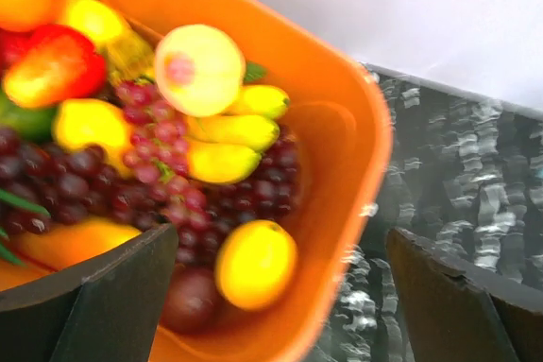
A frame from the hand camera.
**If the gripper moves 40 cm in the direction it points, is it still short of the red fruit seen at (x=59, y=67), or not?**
no

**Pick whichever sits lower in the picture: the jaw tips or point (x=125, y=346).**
point (x=125, y=346)

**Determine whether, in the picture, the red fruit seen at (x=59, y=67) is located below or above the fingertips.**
above

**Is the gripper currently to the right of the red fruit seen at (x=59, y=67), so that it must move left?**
yes

